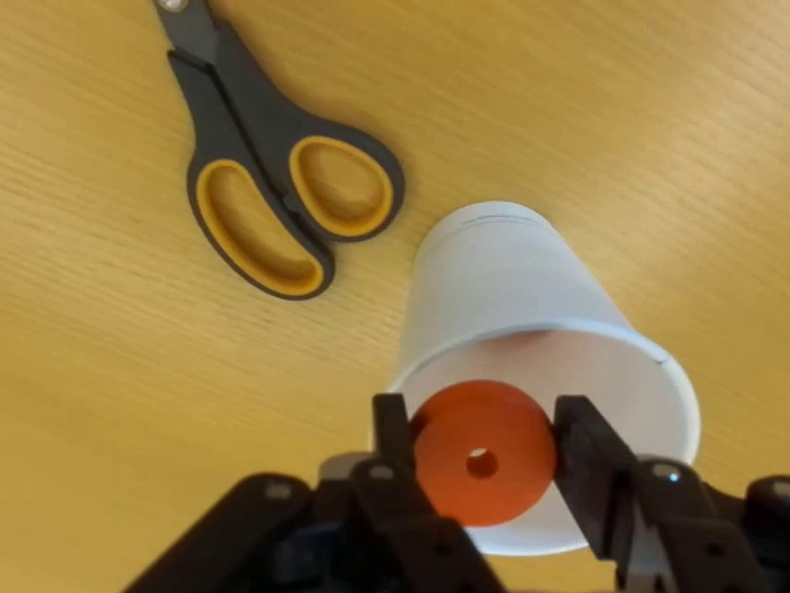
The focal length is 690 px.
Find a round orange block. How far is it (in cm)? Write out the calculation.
Position in the image: (482, 429)
Edges: (477, 381), (493, 524)
Span in pixels = √((493 − 477)² + (524 − 381)²) = 144 px
Actual span ≈ 3.4 cm
Distance = focal length × actual span / span in pixels = 690 × 3.4 / 144 = 16.3 cm
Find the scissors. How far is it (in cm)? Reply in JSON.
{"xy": [255, 131], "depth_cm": 24.3}
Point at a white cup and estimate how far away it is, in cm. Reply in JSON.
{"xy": [516, 320], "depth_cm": 16.6}
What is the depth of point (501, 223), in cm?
24.0
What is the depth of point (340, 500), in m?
0.125
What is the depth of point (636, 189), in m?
0.256
